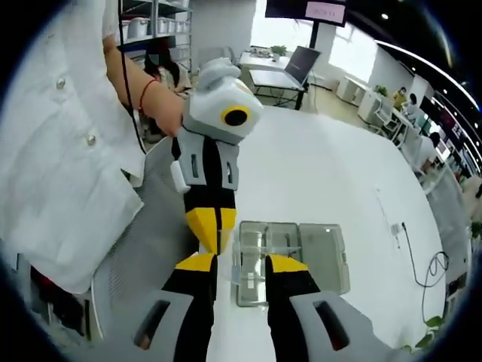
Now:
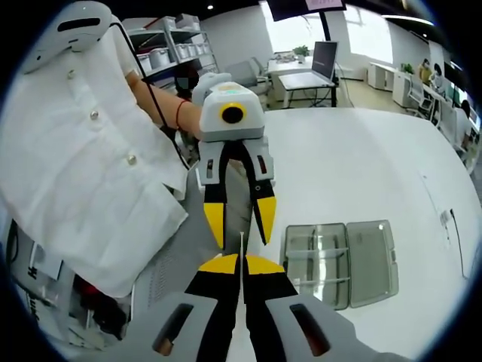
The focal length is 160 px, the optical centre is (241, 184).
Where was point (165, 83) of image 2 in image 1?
[135, 55]
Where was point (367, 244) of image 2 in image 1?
[318, 245]
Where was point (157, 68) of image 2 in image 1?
[132, 38]
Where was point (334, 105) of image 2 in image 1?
[297, 107]
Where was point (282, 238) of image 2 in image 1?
[236, 233]
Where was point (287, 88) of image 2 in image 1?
[255, 83]
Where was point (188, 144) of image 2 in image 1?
[144, 123]
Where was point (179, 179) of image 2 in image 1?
[137, 163]
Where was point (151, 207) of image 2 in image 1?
[107, 194]
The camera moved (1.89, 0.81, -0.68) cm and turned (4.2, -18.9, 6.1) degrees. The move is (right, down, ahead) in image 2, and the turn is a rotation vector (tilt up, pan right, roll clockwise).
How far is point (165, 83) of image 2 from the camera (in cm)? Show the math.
In image 1: (135, 55)
Lens distortion: too large to triangulate
Estimated depth ≈ 157.2 cm
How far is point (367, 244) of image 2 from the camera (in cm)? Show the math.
In image 1: (318, 245)
Lens distortion: too large to triangulate
Estimated depth ≈ 22.1 cm
